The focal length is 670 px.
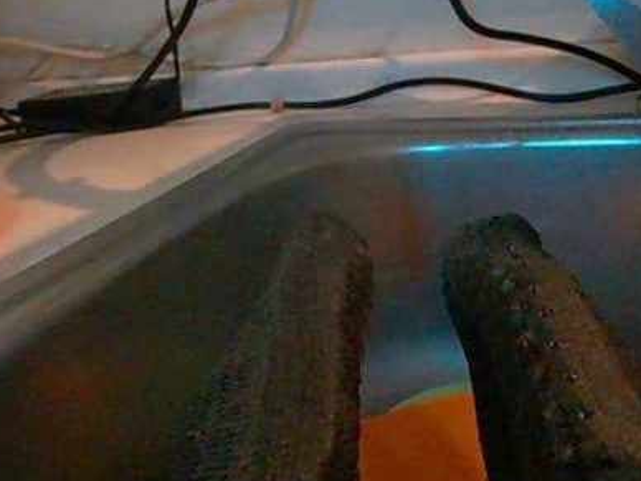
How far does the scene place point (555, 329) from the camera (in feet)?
0.225

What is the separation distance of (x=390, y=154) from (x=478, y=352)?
0.346 metres

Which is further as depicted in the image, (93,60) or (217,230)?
(93,60)

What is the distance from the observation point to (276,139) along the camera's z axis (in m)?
0.459

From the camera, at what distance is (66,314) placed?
0.279 metres

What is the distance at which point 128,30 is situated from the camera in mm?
585

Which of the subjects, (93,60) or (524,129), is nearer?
(524,129)

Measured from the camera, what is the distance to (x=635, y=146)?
1.191 feet

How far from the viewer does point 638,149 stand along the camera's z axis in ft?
1.190

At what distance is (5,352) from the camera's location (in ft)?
0.827

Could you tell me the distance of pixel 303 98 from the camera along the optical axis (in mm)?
536

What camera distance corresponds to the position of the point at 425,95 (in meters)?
0.489

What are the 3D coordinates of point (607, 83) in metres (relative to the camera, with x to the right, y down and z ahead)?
(0.194, -0.106, 0.426)

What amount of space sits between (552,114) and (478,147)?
0.060m

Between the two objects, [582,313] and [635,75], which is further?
[635,75]

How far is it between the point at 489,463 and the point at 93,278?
24.9 cm

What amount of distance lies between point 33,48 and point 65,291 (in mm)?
438

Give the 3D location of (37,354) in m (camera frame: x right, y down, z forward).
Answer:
(-0.107, 0.043, 0.262)

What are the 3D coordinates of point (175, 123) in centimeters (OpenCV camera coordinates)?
(-12.2, -10.0, 56.3)

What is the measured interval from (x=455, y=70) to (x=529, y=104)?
65 millimetres

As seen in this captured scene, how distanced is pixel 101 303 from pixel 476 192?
230 mm

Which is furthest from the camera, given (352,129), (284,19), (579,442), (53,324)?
(284,19)

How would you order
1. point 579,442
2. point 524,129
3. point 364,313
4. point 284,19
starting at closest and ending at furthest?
point 579,442
point 364,313
point 524,129
point 284,19
